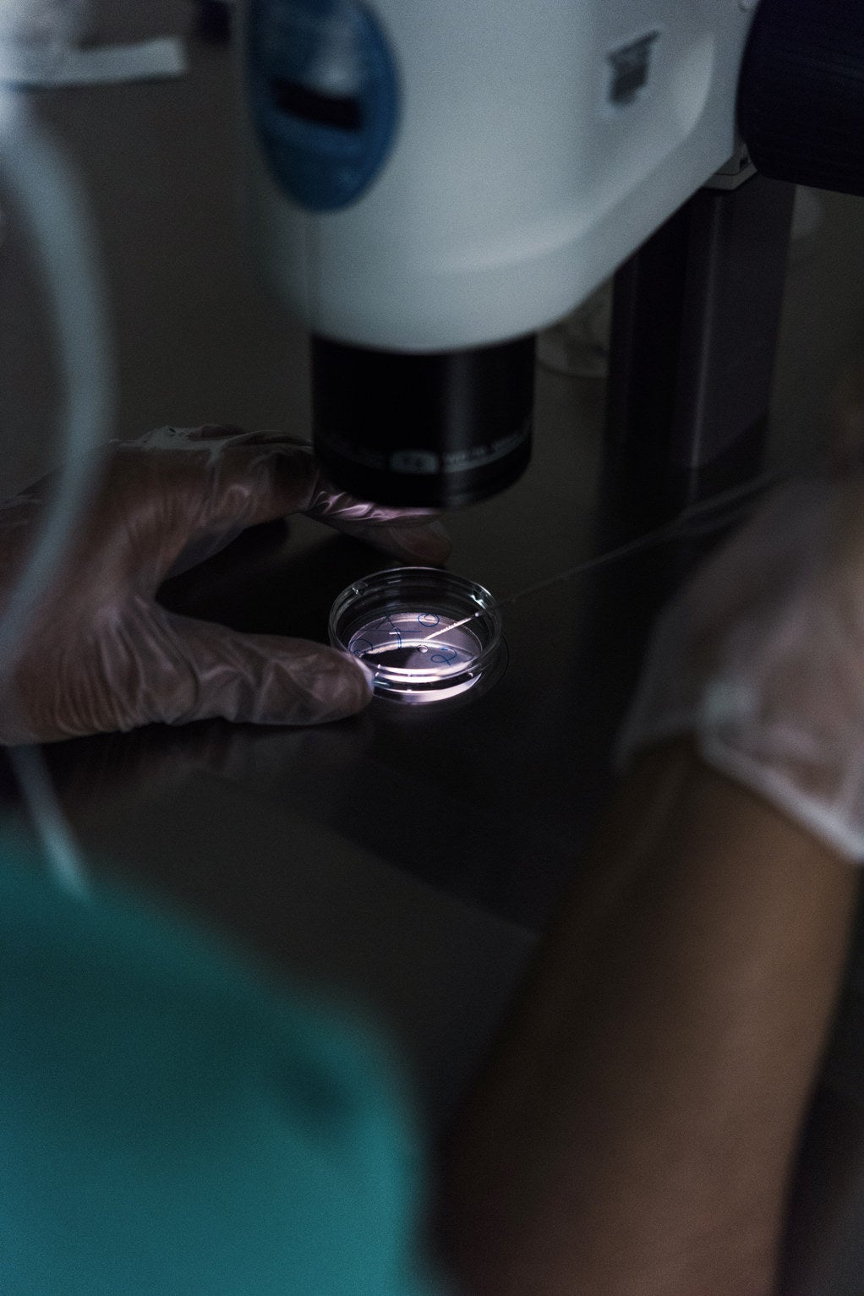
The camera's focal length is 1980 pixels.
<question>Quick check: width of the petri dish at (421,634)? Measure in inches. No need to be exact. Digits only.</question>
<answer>2</answer>
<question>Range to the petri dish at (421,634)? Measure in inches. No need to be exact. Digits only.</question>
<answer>25</answer>
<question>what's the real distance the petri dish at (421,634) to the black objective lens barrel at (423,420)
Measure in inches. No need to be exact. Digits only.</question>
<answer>6</answer>
